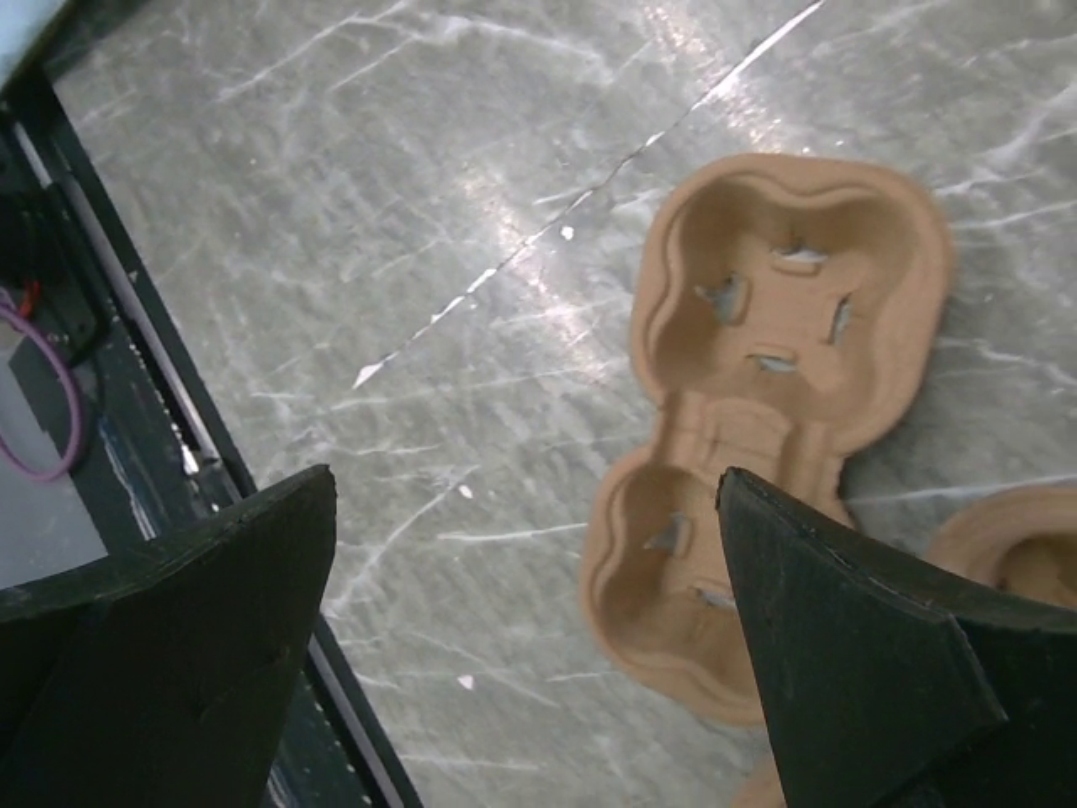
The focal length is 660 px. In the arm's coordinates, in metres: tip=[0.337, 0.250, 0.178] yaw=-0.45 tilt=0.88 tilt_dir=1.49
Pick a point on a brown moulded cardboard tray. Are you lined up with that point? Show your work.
Brown moulded cardboard tray: at (798, 273)
Spot straight below the gripper: (669, 426)
Offset right in the picture ≈ 0.044 m
Offset up in the picture ≈ 0.062 m
Picture right, in the arm's axes = (cos(yaw), sin(yaw)) = (cos(-0.45), sin(-0.45)) = (0.900, -0.435)
Picture up, in the arm's axes = (-sin(yaw), cos(yaw)) = (0.435, 0.900)
Move = offset right × picture right + offset up × picture up = 0.044 × (0.900, -0.435) + 0.062 × (0.435, 0.900) = (0.067, 0.037) m
Goal = tip + move = (0.337, 0.250) + (0.067, 0.037) = (0.404, 0.287) m
Distance to move = √(0.067² + 0.037²) = 0.077 m
Lined up (within 0.02 m)? 0.077 ≥ 0.02, so no
